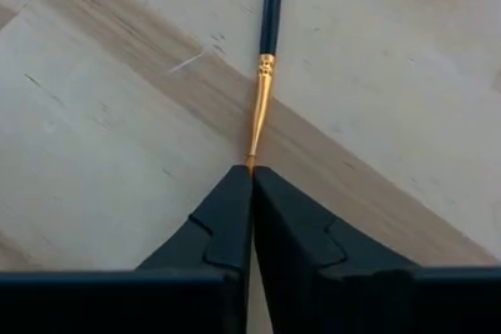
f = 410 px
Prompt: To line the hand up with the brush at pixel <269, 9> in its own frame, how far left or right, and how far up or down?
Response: right by 0.5 cm, up by 4.3 cm

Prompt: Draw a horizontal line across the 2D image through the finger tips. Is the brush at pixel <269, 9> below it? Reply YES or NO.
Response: NO

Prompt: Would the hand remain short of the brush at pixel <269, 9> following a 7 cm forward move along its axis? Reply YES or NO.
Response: NO

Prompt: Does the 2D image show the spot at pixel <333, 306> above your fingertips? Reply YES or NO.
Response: NO

